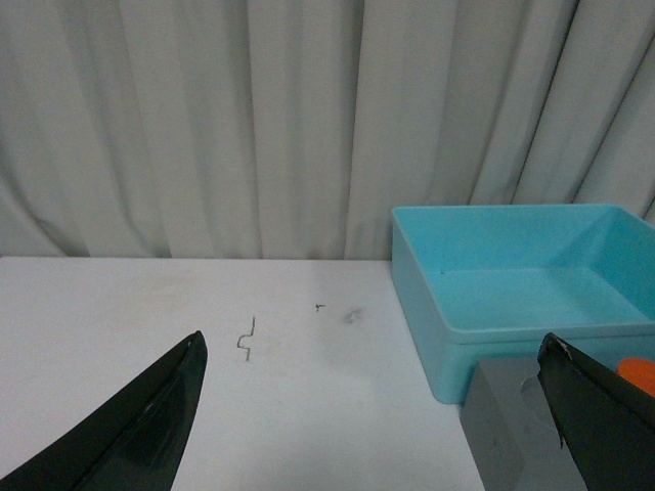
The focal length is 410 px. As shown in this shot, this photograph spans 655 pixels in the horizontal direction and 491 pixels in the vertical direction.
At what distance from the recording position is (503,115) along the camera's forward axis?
0.485 metres

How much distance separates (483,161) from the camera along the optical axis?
521mm

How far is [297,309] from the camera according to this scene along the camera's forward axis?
513 millimetres

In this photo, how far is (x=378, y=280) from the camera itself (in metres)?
0.565

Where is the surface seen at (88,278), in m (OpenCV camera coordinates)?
(-0.330, 0.038, 0.561)

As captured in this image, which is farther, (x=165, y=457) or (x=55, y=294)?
(x=55, y=294)

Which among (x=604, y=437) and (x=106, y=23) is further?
(x=106, y=23)

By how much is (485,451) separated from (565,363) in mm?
276

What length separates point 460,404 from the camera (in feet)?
1.285

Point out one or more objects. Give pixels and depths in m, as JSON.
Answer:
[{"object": "round-recess cube", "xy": [507, 431], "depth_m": 0.283}]

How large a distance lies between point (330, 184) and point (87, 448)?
1.606ft

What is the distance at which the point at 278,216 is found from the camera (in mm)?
561

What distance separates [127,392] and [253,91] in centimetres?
43.7

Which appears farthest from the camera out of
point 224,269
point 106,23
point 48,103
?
point 224,269

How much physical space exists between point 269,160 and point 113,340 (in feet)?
0.917

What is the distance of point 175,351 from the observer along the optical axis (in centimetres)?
8.9

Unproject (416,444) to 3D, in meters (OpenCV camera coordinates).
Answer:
(0.078, 0.169, 0.357)

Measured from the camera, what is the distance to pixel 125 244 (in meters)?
0.589
